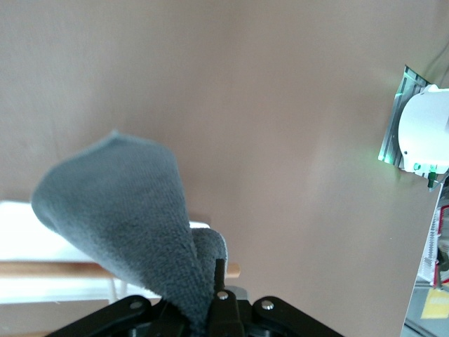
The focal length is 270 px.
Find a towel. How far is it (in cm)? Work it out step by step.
Pixel: (113, 199)
Opposite edges: (111, 272), (180, 178)
Size in pixels = sqrt((180 - 111)^2 + (272 - 178)^2) = 117 px
Real size ≈ 6.9 cm
Depth = focal length * real size / size in pixels = 270 * 6.9 / 117 = 15.9 cm
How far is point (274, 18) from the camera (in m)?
0.384
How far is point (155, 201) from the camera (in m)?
0.155
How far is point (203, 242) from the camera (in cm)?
15.9
